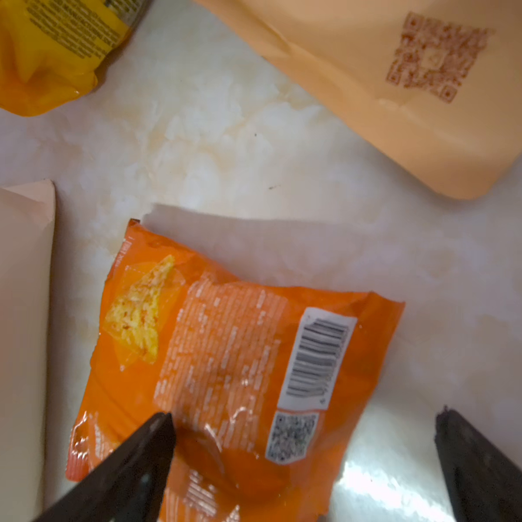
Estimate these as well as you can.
<question>In a 180-degree rotated copy of this photo, is the gripper to the left of the yellow packet @ [42, 44]?</question>
<answer>yes</answer>
<question>Which word wrongly describes where the yellow packet @ [42, 44] is relative to the orange packet @ [259, 363], left or right?</question>
<answer>right</answer>
